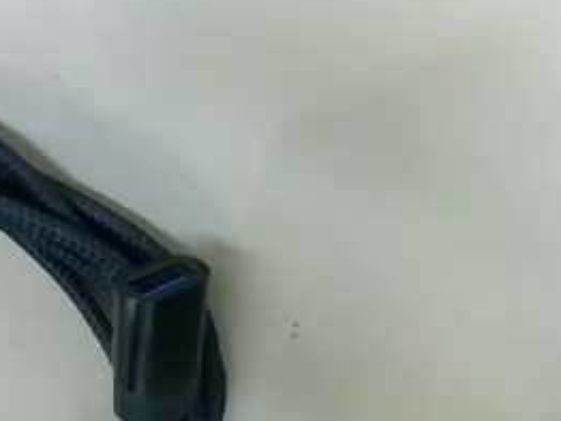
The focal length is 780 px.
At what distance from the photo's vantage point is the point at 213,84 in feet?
0.495

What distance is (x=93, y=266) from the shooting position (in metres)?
0.149

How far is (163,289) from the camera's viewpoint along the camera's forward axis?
0.446 feet

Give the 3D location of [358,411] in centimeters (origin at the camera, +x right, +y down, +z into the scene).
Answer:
(1.9, 4.6, 17.5)

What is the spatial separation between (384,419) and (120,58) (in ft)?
0.328

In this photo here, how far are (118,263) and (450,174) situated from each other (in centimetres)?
7.1

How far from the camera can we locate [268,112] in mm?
154

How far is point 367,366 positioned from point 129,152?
0.231 feet

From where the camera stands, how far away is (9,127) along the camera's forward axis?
0.485 feet

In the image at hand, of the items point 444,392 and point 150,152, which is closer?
point 150,152

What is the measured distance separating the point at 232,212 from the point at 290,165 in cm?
1.5

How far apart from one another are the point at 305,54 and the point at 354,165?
0.025m

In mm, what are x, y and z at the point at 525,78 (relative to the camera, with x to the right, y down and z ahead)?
(52, -29, 158)

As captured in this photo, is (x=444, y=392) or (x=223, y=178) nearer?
(x=223, y=178)

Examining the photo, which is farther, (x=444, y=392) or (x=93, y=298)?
(x=444, y=392)

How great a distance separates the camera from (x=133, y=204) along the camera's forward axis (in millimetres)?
155

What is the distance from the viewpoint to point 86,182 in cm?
15.3

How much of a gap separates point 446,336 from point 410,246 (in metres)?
0.024

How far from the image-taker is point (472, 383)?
0.177m

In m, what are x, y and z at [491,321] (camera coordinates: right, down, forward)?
(0.049, 0.024, 0.173)

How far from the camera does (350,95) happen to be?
6.09 inches
